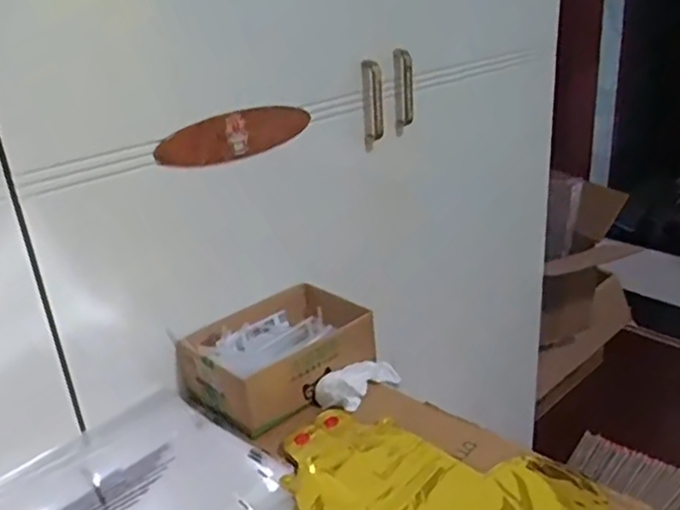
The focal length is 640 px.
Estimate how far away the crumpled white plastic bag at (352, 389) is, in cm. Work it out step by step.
Endpoints: (319, 406), (389, 363)
Physical span ≈ 9.1 cm
Span in the image = √((389 − 319)² + (406 − 363)²) = 82 px
Distance from the camera = focal length × physical span / span in the image = 640 × 9.1 / 82 = 71.0 cm
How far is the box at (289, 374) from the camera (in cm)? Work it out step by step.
Endpoints: (196, 401), (368, 309)
Physical span ≈ 21.8 cm
Span in the image = √((368 − 196)² + (401 − 309)²) = 195 px
Distance from the camera = focal length × physical span / span in the image = 640 × 21.8 / 195 = 71.5 cm
